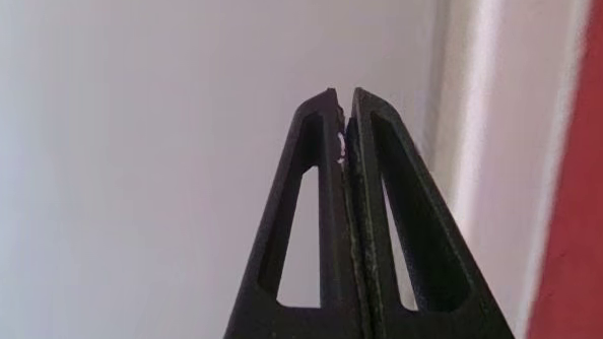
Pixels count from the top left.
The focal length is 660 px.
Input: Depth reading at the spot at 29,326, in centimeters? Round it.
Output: 67
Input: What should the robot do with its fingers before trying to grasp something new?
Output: It should open them first, since their tips are close together now.
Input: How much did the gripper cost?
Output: Can't tell from the photo.
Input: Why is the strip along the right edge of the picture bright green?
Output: The strip along the right edge is actually red, not green.
